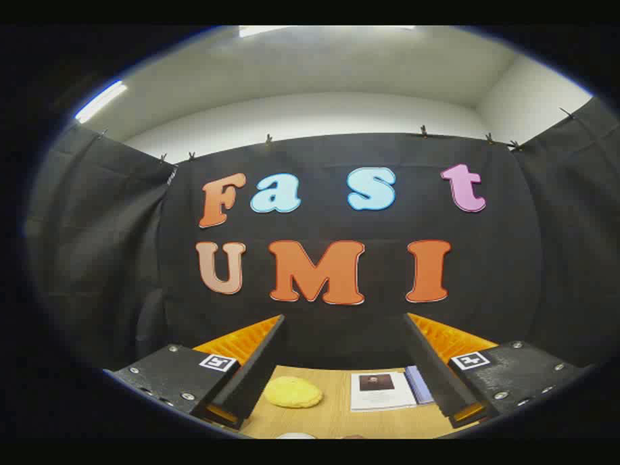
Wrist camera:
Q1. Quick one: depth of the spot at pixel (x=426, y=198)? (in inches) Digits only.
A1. 25.4

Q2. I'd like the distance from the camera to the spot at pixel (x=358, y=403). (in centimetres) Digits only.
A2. 44.3

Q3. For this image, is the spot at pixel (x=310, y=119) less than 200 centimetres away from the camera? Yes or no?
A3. yes

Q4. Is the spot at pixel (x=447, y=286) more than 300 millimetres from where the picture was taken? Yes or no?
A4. yes

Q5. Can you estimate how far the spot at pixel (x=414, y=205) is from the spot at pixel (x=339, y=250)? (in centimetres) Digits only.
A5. 30.0

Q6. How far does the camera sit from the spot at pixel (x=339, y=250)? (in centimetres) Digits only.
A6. 71.8

